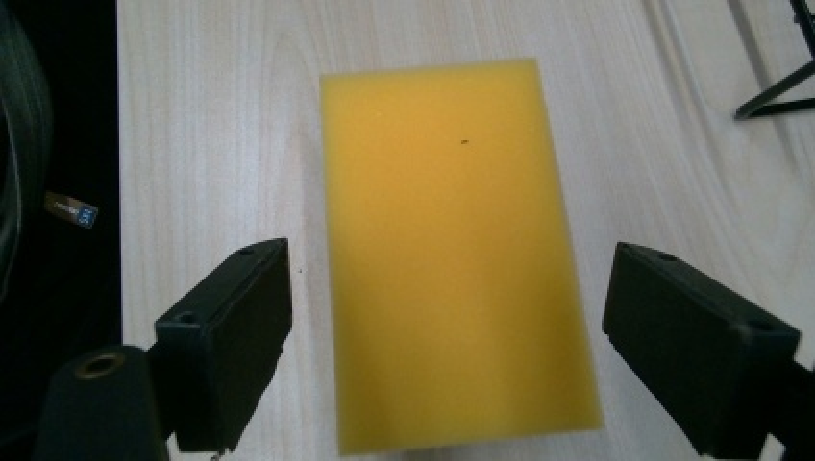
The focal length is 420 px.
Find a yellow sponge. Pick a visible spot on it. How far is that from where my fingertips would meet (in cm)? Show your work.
Where the fingertips would meet: pixel (439, 262), depth: about 11.2 cm
Yellow sponge: pixel (462, 362), depth: about 11.0 cm
Ahead = object depth - fingertip depth = 11.0 - 11.2 = -0.2 cm
Right of the fingertips: about 0.6 cm
Down from the fingertips: about 2.6 cm
Distance = sqrt(ahead^2 + right^2 + down^2) = sqrt((-0.2)^2 + 0.6^2 + 2.6^2) = 2.7 cm
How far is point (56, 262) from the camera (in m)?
0.248
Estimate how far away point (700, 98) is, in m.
0.162
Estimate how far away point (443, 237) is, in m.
0.117
